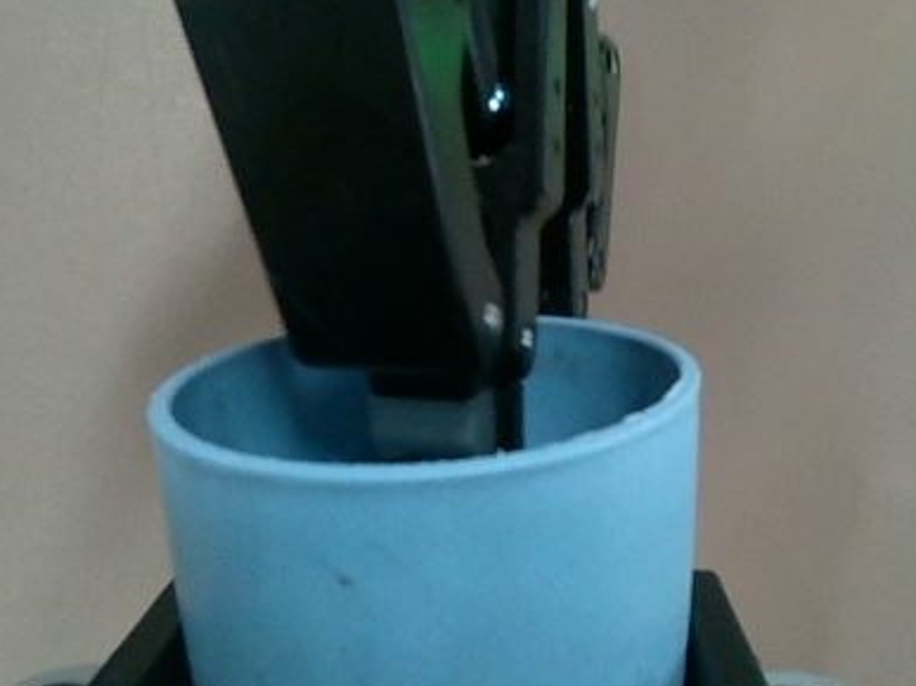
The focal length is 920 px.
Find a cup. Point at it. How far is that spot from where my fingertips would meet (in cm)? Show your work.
Where the fingertips would meet: pixel (446, 638), depth ≈ 16.4 cm
Cup: pixel (436, 646), depth ≈ 9.1 cm
Ahead = object depth − fingertip depth = 9.1 − 16.4 = -7.3 cm
Right of the fingertips ≈ 0.4 cm
Down from the fingertips ≈ -2.7 cm
Total distance = √(ahead² + right² + down²) = √((-7.3)² + 0.4² + (-2.7)²) = 7.8 cm
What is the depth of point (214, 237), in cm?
45.1
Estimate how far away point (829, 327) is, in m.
0.544
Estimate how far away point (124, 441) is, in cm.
42.9
